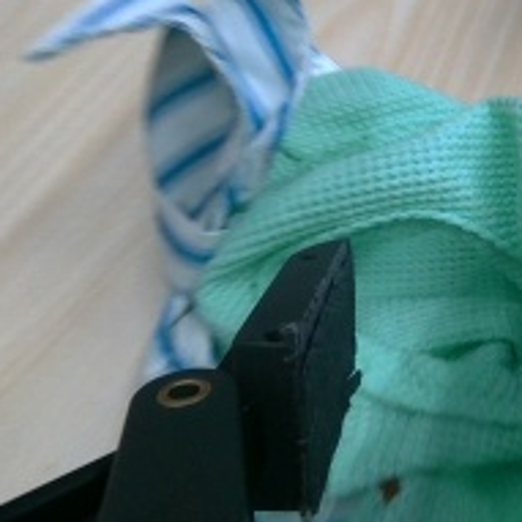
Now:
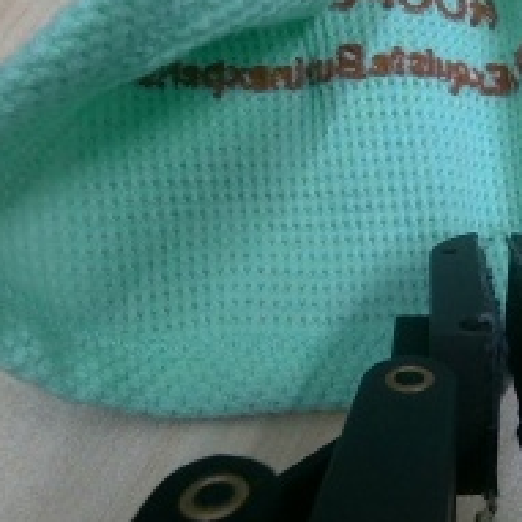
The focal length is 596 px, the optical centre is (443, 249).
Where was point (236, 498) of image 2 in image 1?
on the gripper
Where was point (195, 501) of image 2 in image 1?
on the gripper
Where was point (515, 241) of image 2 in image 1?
on the gripper
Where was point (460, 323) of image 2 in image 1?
on the gripper
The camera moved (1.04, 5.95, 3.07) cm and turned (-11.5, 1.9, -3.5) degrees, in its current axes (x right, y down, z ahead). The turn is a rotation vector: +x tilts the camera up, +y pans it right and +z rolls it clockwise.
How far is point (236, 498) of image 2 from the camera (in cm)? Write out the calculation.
Same point in image 1: it moves with the camera, so can't triangulate
Depth ≈ 5.5 cm
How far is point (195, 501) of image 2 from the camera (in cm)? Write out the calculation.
Same point in image 1: it moves with the camera, so can't triangulate
Depth ≈ 5.5 cm
